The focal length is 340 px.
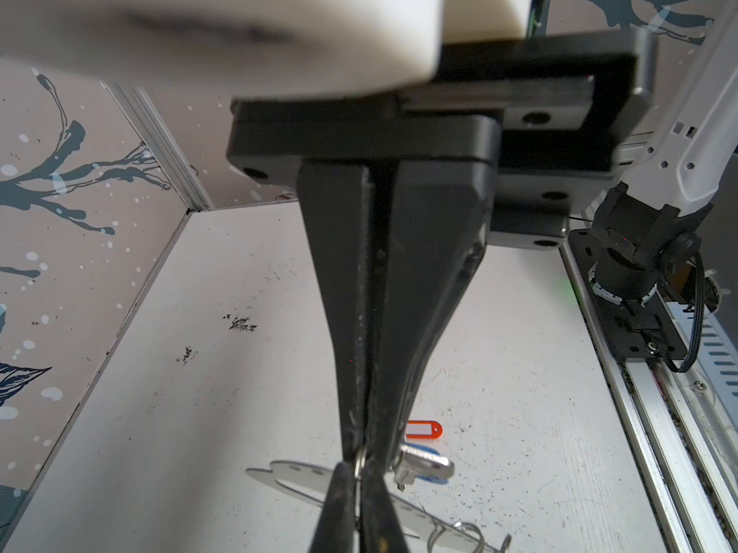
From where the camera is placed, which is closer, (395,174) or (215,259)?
(395,174)

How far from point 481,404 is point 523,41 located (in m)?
0.395

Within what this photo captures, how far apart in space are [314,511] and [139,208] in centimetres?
61.7

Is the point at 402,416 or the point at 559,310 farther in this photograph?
the point at 559,310

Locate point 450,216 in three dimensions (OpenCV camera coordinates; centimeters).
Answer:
(1.8, -1.2, 7.6)

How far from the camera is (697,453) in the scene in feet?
1.146

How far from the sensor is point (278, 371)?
48.0 centimetres

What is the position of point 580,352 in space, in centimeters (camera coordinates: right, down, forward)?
(25.5, 8.6, 42.9)

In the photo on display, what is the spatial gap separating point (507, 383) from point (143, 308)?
60.2cm

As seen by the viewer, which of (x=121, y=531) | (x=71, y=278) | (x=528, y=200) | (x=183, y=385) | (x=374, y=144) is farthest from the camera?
(x=71, y=278)

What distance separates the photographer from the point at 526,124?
3.31 inches

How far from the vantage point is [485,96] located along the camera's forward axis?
0.081m

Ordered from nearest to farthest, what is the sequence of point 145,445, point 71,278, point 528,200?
1. point 528,200
2. point 145,445
3. point 71,278

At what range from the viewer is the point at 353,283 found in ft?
0.287

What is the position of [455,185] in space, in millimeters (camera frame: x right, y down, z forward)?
(18, -18, 75)

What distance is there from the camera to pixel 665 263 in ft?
1.178

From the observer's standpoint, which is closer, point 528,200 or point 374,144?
point 374,144

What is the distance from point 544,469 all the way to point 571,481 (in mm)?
24

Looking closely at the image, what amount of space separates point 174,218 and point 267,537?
25.08 inches

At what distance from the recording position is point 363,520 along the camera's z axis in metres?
0.073

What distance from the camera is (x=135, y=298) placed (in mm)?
644

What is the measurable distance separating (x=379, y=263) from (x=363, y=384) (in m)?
0.031

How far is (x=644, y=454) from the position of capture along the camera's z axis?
0.356 m
